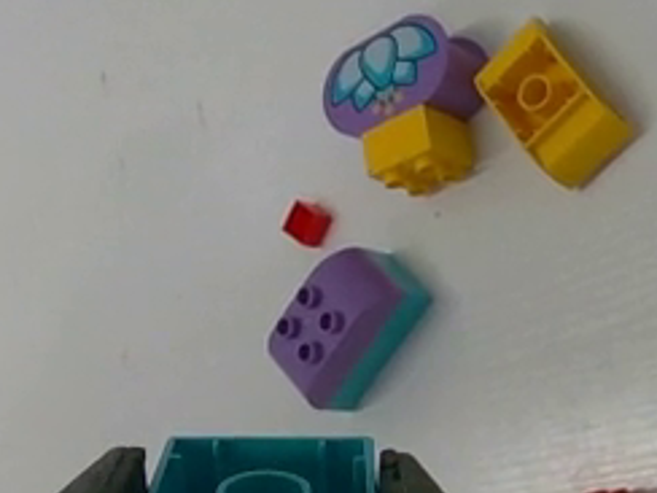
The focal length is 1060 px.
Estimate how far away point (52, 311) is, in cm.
60.9
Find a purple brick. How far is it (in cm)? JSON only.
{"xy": [405, 68], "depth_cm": 41.6}
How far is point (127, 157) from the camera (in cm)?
57.6
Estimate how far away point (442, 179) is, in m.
0.43
